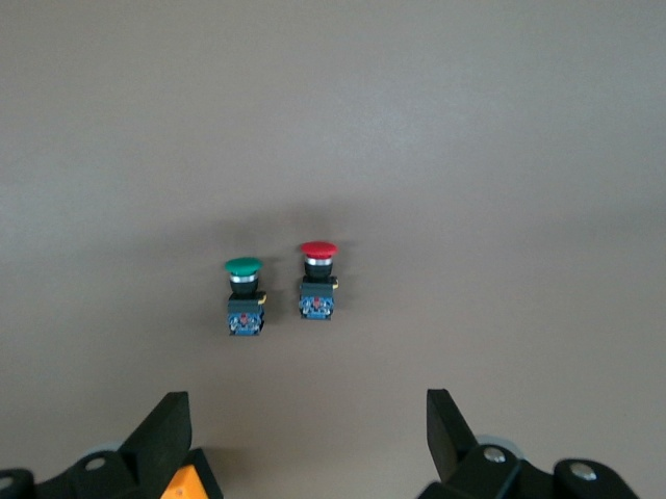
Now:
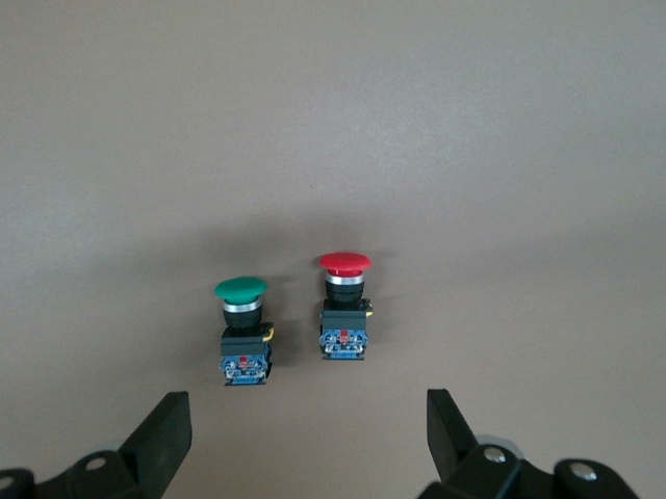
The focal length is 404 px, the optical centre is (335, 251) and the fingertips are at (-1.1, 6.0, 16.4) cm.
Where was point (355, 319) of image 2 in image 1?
[325, 290]
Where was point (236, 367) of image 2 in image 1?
[238, 322]
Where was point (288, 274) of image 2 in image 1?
[278, 256]
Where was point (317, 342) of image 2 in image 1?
[297, 306]
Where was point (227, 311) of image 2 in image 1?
[232, 281]
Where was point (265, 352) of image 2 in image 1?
[260, 312]
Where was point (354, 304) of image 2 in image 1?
[324, 279]
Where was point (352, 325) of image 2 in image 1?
[322, 294]
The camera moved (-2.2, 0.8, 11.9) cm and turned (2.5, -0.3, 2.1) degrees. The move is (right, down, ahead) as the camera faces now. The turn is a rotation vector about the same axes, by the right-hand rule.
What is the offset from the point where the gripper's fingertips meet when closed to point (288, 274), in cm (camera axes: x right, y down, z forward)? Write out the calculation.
In image 1: (278, 256)
Lens distortion: small
Without the rotation = (278, 256) rotated by (-2.5, 0.3, -2.1) degrees = (281, 276)
Shift in x = 281 - 288 = -7 px, too small to triangulate
Depth by eye: about 32.3 cm
Right of the camera = (x - centre x) * depth / focal length = (288 - 335) * 32.3 / 404 = -3.8 cm
Down from the camera = (y - centre y) * depth / focal length = (274 - 251) * 32.3 / 404 = 1.8 cm
Offset = (right, down, depth) - fingertips = (-3.8, 1.8, 32.3) - (-1.1, 6.0, 16.4) = (-2.7, -4.2, 15.9) cm
Would the fingertips close on that exact spot? no
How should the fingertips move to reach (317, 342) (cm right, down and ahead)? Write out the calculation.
In image 1: (297, 306)
Lens distortion: small
Without the rotation = (297, 306) rotated by (-2.5, 0.3, -2.1) degrees = (301, 325)
Shift in y = 325 - 342 = -17 px
Pixels from centre = 325 - 251 = 74 px
Depth = (focal length * move down - pixels from centre * move ahead) / shift = (404 * 0.8 - 74 * 11.9) / (-17) = (323.2 - 880.6) / (-17) = -557.4 / (-17) = 32.8 cm
Right of the camera = (x - centre x) * depth / focal length = (317 - 335) * 32.8 / 404 = -1.5 cm
Down from the camera = (y - centre y) * depth / focal length = (342 - 251) * 32.8 / 404 = 7.4 cm
Offset = (right, down, depth) - fingertips = (-1.5, 7.4, 32.8) - (-1.1, 6.0, 16.4) = (-0.4, 1.4, 16.4) cm
Would the fingertips close on that exact spot? no
